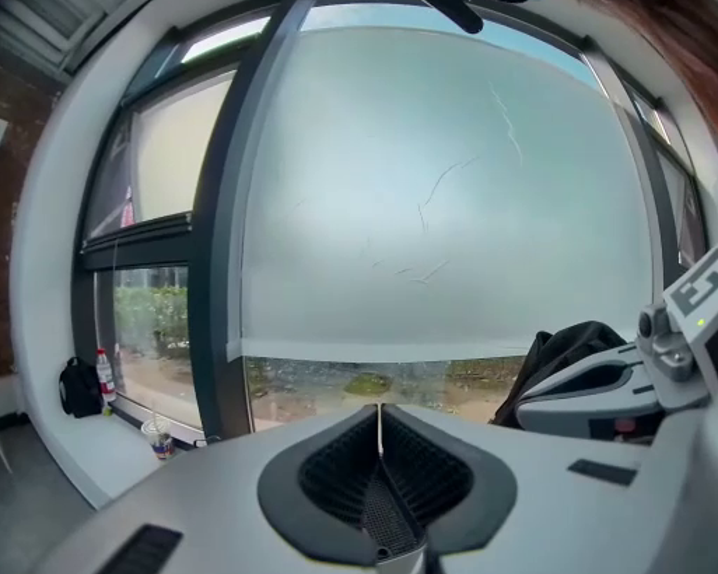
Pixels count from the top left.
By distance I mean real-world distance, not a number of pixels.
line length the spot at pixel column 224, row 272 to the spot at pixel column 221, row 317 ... 10.8 cm
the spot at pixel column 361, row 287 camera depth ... 51.1 cm
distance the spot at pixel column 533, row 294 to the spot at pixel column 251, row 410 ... 88.2 cm
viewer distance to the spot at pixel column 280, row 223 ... 53.7 cm
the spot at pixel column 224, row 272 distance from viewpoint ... 47.6 cm
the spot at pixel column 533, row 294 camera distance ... 47.2 cm
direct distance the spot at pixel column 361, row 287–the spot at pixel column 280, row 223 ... 27.4 cm
